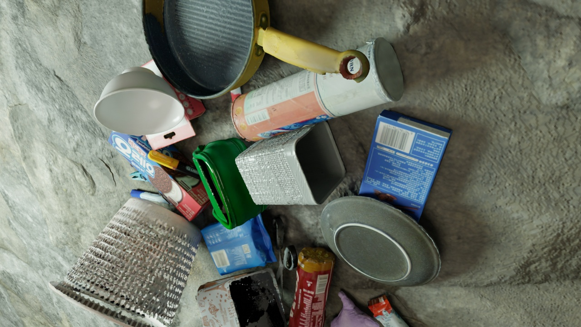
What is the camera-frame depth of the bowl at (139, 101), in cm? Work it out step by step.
Edges: (93, 111), (184, 111)
Physical size across the line of sight ≈ 12.9 cm
Size in pixels = 184 - 93 = 91 px
Focal length ≈ 420 px
Distance from the camera = focal length * physical size / size in pixels = 420 * 12.9 / 91 = 59.5 cm
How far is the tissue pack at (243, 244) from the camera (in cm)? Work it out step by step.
Edges: (209, 253), (269, 236)
Physical size across the line of sight ≈ 10.8 cm
Size in pixels = sqrt((269 - 209)^2 + (253 - 236)^2) = 62 px
Distance from the camera = focal length * physical size / size in pixels = 420 * 10.8 / 62 = 73.2 cm
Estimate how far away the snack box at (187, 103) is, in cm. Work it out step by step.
Edges: (152, 60), (152, 149)
Physical size across the line of sight ≈ 14.3 cm
Size in pixels = 149 - 60 = 89 px
Distance from the camera = focal length * physical size / size in pixels = 420 * 14.3 / 89 = 67.5 cm
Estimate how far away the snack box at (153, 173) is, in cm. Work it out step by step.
Edges: (112, 131), (200, 212)
Physical size across the line of sight ≈ 21.0 cm
Size in pixels = sqrt((200 - 112)^2 + (212 - 131)^2) = 120 px
Distance from the camera = focal length * physical size / size in pixels = 420 * 21.0 / 120 = 73.5 cm
